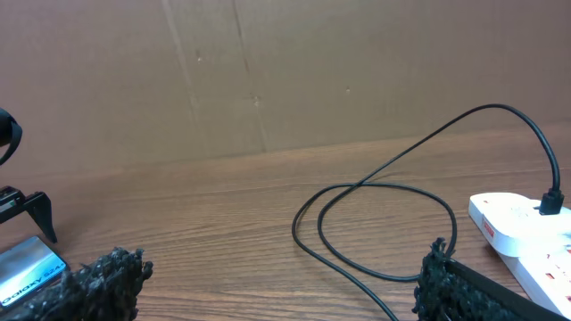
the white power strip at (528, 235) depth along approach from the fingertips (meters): 0.130
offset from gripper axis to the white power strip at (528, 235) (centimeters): right: 21.4 / down: 9.4
